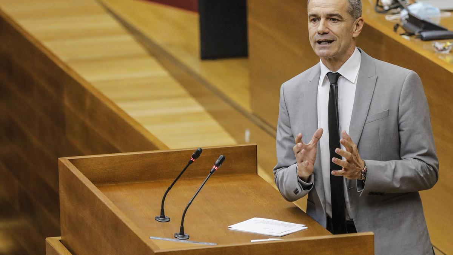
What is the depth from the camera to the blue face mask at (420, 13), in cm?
1279.0
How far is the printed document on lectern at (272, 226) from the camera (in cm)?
1064.0
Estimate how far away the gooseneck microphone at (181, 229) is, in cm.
1057.6
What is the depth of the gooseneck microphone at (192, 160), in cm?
1078.0
